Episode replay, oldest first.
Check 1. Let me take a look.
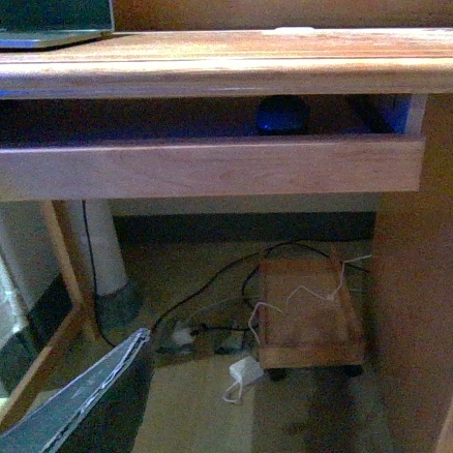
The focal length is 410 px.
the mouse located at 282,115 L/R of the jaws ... left
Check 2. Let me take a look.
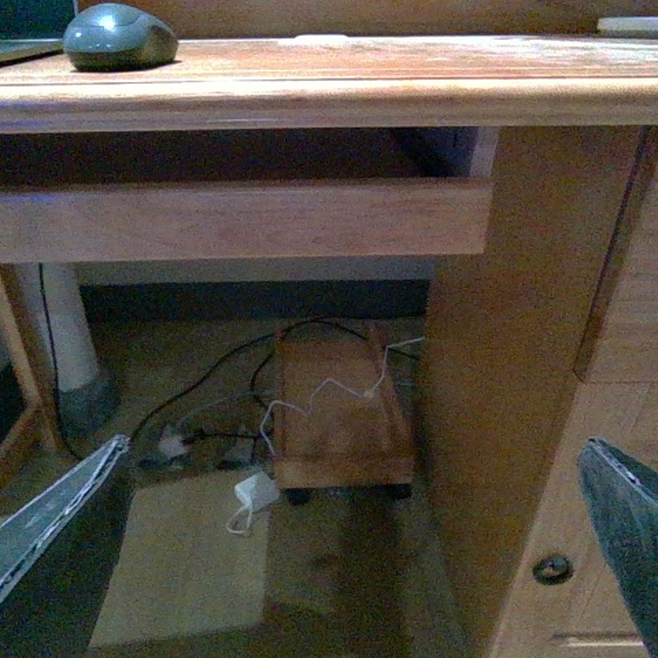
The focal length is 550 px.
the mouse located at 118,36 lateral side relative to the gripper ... left
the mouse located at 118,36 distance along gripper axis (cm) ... 33.3
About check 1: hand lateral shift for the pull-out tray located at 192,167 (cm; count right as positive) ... -8.5
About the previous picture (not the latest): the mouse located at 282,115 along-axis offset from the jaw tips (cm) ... 28.8
